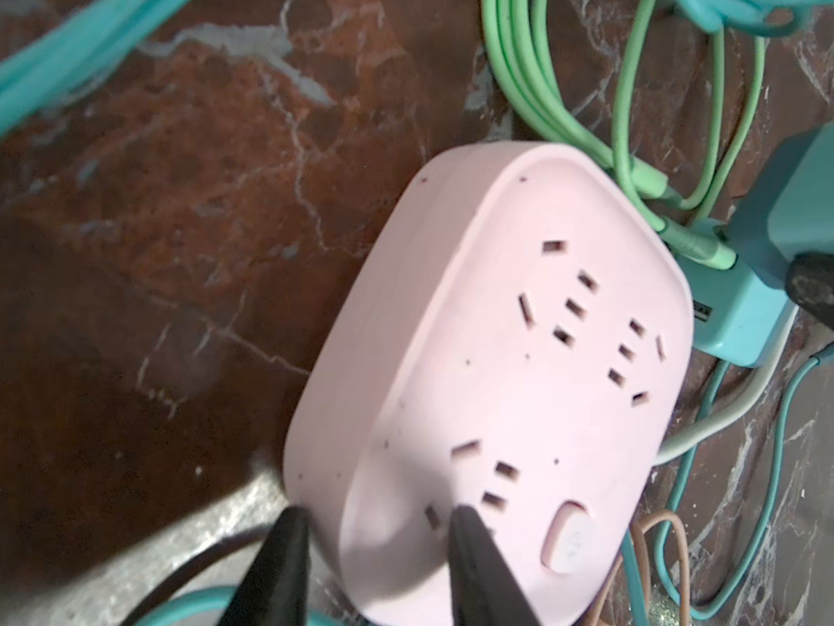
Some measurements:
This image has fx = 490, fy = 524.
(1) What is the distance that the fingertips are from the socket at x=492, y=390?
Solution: From the fingertips, the distance to the socket at x=492, y=390 comes to 3.5 cm.
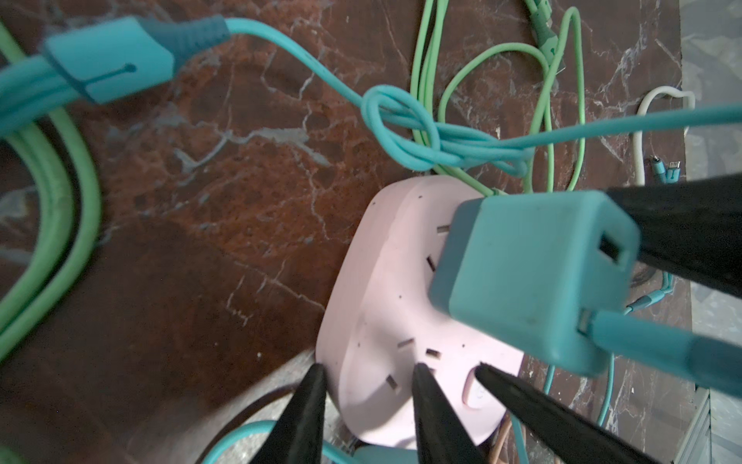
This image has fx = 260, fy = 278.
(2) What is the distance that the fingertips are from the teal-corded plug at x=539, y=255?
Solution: From the fingertips, the distance to the teal-corded plug at x=539, y=255 comes to 6.9 cm.
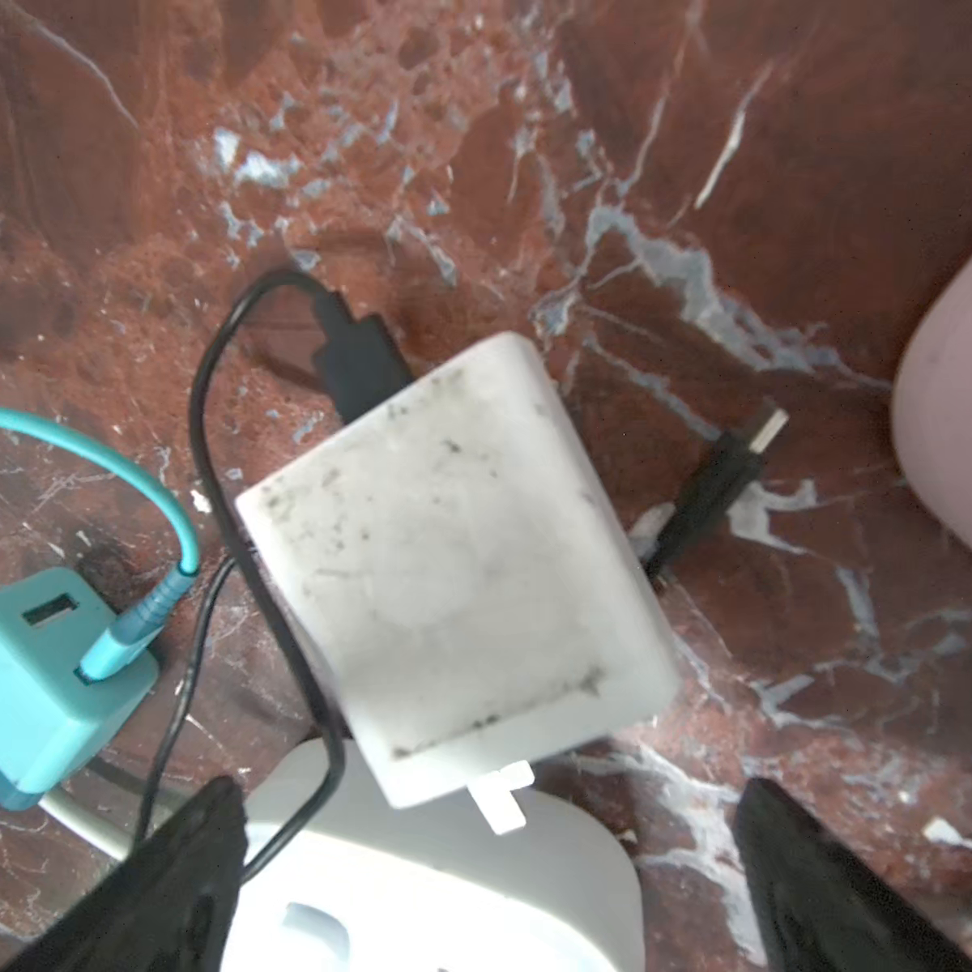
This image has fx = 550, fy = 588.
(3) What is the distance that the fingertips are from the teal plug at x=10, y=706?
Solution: From the fingertips, the distance to the teal plug at x=10, y=706 comes to 12.0 cm.
